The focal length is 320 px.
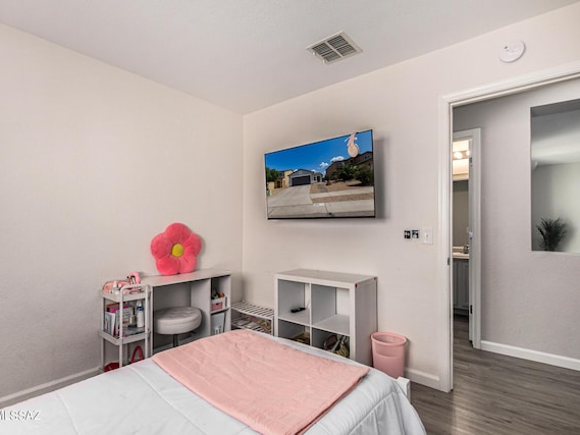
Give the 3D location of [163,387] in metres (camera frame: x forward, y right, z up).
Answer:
(1.35, -0.55, -0.73)

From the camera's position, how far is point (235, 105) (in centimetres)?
340

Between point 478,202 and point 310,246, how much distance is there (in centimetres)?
175

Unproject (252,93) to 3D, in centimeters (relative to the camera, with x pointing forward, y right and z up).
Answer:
(309, -37, 122)

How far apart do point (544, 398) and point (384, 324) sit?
116cm

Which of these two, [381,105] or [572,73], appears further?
[381,105]

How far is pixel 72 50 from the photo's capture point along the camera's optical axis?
2.32 metres

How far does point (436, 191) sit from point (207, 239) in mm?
2180

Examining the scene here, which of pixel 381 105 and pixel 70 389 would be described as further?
pixel 381 105

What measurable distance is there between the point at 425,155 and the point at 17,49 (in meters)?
2.97

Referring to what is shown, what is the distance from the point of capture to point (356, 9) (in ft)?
6.26

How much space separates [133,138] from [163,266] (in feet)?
3.77

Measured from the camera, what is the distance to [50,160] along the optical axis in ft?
7.28

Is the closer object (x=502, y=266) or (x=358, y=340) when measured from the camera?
(x=358, y=340)

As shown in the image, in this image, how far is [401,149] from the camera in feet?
8.43

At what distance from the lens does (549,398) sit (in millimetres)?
2307

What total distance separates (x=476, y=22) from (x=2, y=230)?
11.0 feet

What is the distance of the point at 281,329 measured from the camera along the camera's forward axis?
2813 millimetres

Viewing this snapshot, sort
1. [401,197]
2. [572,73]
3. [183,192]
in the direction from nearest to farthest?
[572,73]
[401,197]
[183,192]

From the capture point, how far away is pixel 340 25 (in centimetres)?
206

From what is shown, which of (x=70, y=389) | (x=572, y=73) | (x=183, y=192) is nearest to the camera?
(x=70, y=389)

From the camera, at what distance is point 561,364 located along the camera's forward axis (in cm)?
282

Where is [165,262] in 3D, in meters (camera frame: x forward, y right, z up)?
(2.79, -1.11, -0.40)
